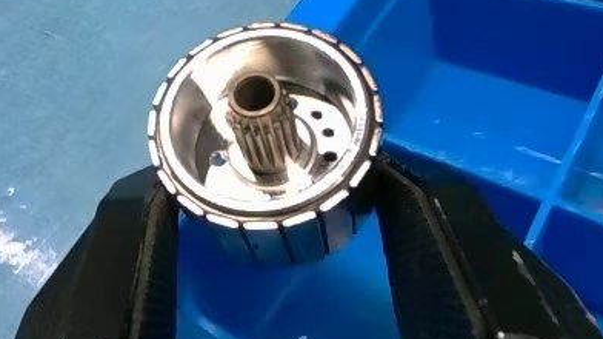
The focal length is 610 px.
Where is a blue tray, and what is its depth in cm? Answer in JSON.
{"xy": [543, 93], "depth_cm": 17.9}
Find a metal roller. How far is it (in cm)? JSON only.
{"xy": [266, 119], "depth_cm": 9.2}
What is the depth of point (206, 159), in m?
0.104
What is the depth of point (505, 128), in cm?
17.7
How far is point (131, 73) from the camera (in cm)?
25.6
